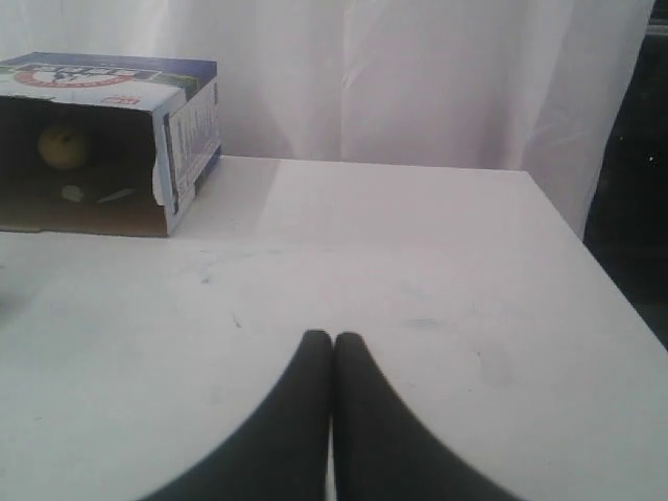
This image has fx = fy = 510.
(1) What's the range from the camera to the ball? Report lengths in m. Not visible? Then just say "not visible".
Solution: Approx. 0.652 m
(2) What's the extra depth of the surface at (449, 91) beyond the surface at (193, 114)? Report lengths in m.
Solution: Approx. 0.199 m
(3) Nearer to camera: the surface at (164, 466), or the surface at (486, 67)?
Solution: The surface at (164, 466)
